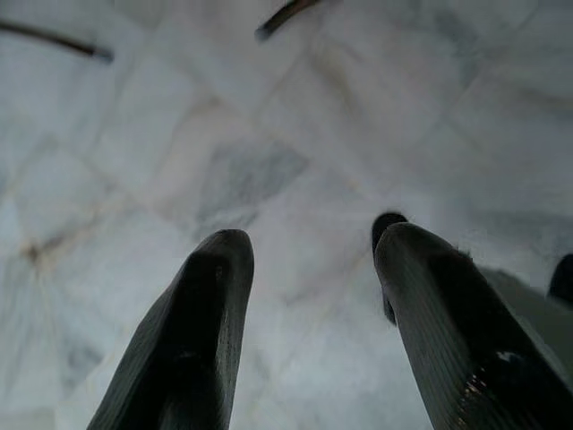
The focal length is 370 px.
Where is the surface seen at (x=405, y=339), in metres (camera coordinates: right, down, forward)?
(0.029, 0.030, 0.088)

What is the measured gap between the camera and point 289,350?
659 millimetres

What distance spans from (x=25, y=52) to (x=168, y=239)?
0.57 m

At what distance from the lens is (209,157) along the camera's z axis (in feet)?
2.30

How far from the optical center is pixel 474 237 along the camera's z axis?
62.0 cm

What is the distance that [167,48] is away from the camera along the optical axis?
0.79 meters

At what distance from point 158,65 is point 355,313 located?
656mm

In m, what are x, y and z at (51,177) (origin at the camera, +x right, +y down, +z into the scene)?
(-0.512, -0.085, 0.787)

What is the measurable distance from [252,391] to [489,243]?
49.5cm

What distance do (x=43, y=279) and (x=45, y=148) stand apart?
28.7cm

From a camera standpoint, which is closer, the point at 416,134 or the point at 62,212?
the point at 416,134

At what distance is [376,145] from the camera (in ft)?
2.12

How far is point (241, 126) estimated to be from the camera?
0.69 metres

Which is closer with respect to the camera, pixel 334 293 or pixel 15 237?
pixel 334 293

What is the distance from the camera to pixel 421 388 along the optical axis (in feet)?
0.26

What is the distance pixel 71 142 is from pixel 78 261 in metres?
0.26

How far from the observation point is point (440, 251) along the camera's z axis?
0.254 feet

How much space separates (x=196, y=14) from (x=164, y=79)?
16.0 centimetres

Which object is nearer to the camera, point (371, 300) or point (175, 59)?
point (371, 300)

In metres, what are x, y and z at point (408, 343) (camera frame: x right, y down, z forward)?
(0.028, 0.029, 0.084)

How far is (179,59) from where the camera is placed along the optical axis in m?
0.77
